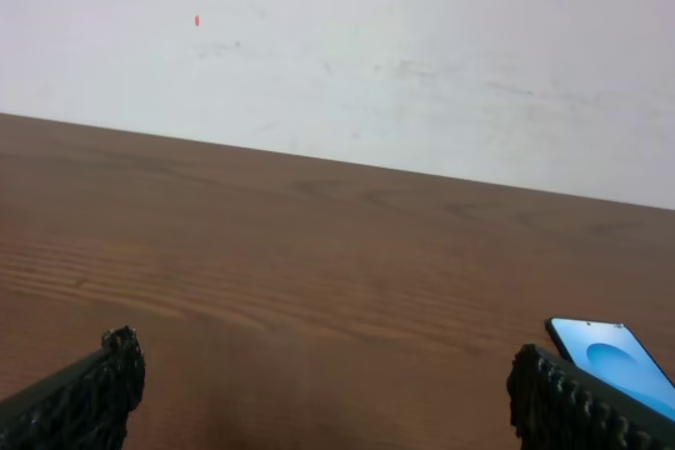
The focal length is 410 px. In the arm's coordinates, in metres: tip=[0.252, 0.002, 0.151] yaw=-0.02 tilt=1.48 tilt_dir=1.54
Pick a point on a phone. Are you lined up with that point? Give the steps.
Phone: pixel (600, 345)
Where the gripper would land, going straight down: below the picture
Offset right in the picture ≈ 0.253 m
Offset up in the picture ≈ 0.174 m
Picture right, in the arm's axes = (cos(yaw), sin(yaw)) = (cos(-0.02), sin(-0.02)) = (1.000, -0.020)
Picture up, in the arm's axes = (-sin(yaw), cos(yaw)) = (0.020, 1.000)
Move = offset right * picture right + offset up * picture up = 0.253 * (1.000, -0.020) + 0.174 * (0.020, 1.000) = (0.256, 0.169) m
New position = tip + move = (0.252, 0.002) + (0.256, 0.169) = (0.508, 0.171) m
Distance to move = sqrt(0.256^2 + 0.169^2) = 0.307 m
Lined up (within 0.02 m)? 0.307 >= 0.02, so no
